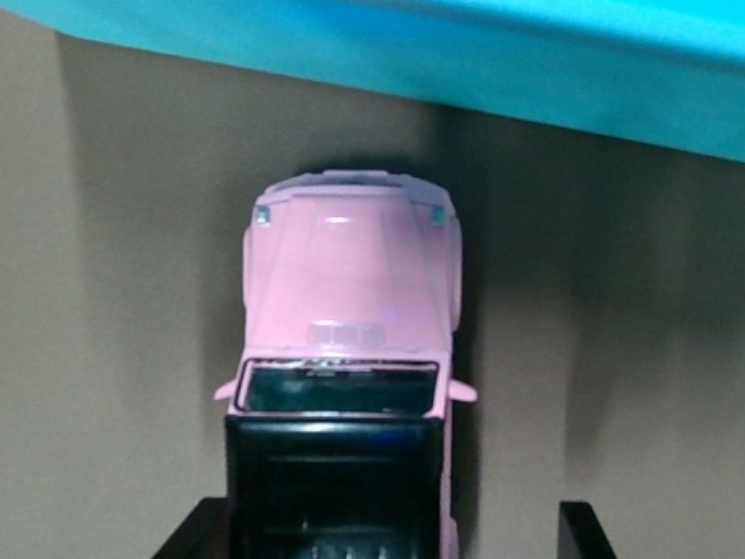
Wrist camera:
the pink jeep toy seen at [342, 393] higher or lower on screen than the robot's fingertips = higher
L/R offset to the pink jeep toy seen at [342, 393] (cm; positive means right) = -1
